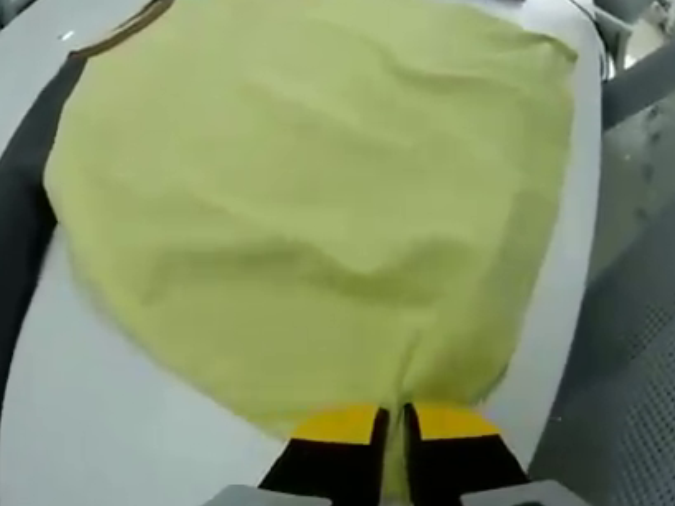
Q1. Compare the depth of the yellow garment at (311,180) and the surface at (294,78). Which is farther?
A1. The surface at (294,78).

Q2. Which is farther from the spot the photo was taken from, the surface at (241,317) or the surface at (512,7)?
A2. The surface at (512,7).

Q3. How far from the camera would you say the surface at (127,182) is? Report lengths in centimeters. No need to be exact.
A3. 17 cm.

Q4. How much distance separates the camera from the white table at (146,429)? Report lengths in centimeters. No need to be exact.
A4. 12 cm.

